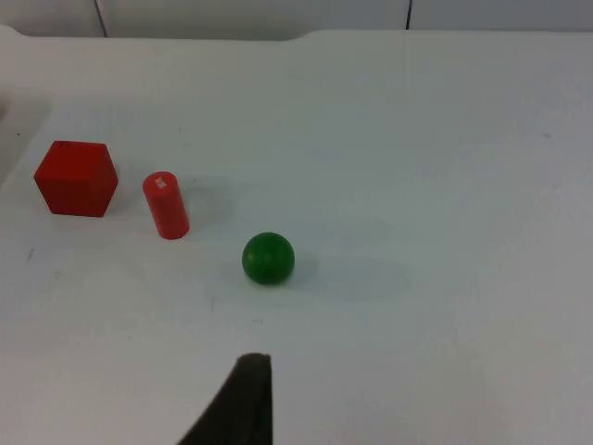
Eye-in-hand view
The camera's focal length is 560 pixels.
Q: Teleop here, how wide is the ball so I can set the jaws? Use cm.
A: 4.2cm
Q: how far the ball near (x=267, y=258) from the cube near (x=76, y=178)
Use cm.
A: 18.6cm
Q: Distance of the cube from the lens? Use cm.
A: 49.3cm
